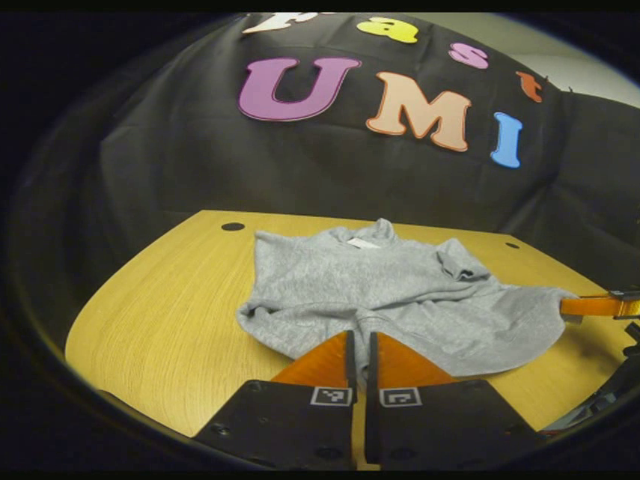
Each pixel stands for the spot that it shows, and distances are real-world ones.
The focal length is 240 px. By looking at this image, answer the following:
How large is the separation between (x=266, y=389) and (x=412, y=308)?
0.830 feet

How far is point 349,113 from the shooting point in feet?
1.883

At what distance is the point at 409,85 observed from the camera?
1.697ft

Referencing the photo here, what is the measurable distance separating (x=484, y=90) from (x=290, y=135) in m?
0.642

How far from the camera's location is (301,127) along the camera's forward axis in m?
0.599

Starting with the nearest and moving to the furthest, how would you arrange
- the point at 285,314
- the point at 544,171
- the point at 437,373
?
the point at 437,373
the point at 285,314
the point at 544,171

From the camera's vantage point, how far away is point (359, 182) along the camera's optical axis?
66.4cm

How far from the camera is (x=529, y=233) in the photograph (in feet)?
2.086

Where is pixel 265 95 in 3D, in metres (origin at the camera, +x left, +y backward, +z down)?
(0.168, -0.521, -0.433)

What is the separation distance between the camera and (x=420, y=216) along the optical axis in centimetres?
68.1

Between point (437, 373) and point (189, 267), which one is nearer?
point (437, 373)

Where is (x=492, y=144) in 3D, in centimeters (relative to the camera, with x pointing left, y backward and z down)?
(-52.1, -55.2, -35.8)

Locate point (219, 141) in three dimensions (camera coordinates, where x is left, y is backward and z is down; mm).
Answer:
(301, -593, -314)

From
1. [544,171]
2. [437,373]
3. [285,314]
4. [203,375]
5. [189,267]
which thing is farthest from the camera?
[544,171]

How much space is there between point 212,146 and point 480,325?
760 mm

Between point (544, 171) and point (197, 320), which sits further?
point (544, 171)

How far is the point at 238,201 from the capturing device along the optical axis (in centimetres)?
67.3

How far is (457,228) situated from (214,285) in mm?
705

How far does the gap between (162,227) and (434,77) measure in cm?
98.6

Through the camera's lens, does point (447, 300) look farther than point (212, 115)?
No

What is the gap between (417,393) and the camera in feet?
0.202

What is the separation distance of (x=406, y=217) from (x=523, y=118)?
61.1 centimetres

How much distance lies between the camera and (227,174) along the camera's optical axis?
640 mm
